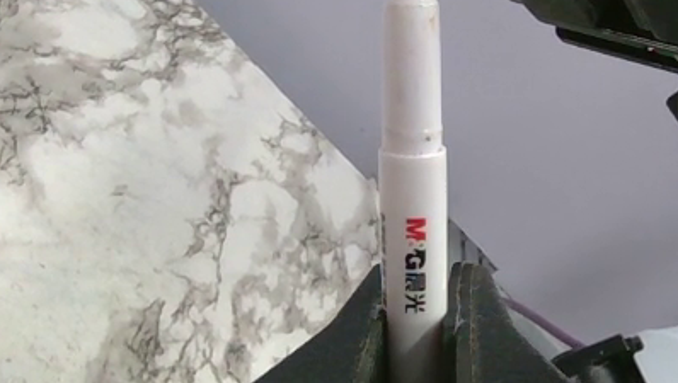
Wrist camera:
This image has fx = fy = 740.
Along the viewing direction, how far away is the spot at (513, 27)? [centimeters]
64.3 cm.

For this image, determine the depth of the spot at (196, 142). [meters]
Roughly 0.507 m.

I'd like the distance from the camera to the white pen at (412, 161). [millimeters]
The white pen at (412, 161) sits about 101 mm away.

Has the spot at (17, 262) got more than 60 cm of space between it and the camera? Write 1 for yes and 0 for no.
0

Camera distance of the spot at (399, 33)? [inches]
It's 3.9 in away.

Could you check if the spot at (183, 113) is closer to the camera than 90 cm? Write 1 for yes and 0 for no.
1

